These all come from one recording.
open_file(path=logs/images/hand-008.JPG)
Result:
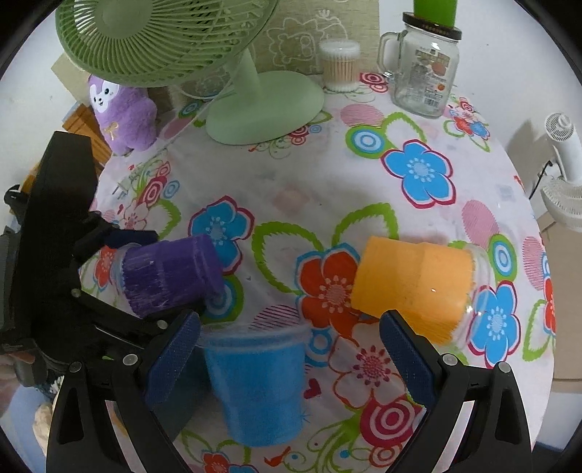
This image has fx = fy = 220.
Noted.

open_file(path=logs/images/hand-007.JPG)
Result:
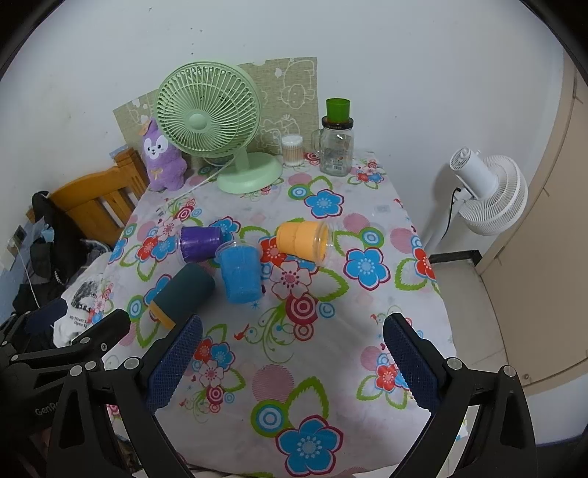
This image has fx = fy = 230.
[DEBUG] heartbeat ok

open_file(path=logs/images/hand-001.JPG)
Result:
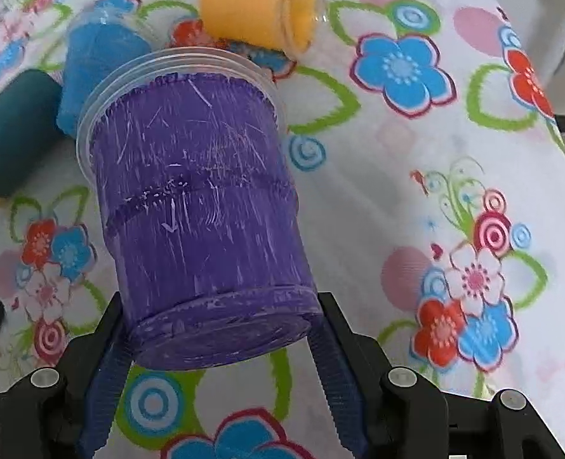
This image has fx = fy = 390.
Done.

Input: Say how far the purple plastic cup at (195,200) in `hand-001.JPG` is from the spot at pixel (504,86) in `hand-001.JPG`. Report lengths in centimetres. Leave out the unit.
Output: 27.7
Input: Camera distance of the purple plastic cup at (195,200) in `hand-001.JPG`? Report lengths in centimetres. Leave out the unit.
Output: 8.6
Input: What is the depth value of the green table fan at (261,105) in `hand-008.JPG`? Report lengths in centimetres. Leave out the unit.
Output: 24.4
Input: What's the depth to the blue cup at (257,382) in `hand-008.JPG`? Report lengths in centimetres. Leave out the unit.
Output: 10.3
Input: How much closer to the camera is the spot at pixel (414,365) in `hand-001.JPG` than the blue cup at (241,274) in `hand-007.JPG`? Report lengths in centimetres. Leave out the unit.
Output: 12.1
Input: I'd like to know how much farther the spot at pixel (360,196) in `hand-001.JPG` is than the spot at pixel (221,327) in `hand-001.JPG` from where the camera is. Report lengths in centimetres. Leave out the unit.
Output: 14.9
